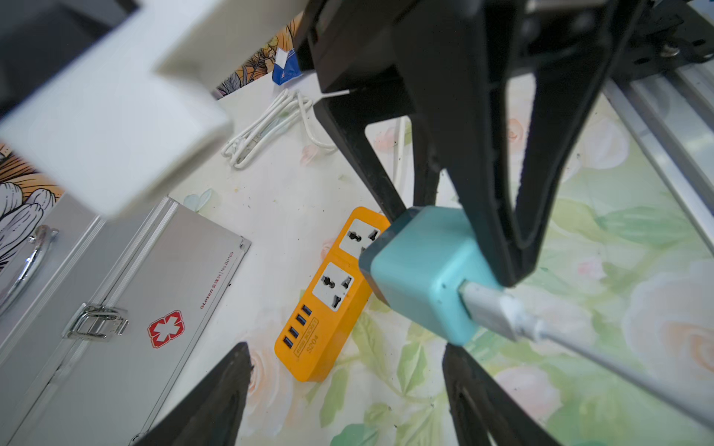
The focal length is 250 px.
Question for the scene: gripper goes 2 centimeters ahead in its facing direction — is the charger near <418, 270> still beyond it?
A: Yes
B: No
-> B: No
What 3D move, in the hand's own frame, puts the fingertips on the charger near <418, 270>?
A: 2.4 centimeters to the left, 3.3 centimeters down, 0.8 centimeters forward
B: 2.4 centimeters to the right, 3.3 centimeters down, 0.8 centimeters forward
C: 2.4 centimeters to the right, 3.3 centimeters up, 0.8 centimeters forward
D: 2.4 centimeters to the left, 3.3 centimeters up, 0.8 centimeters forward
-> C: 2.4 centimeters to the right, 3.3 centimeters up, 0.8 centimeters forward
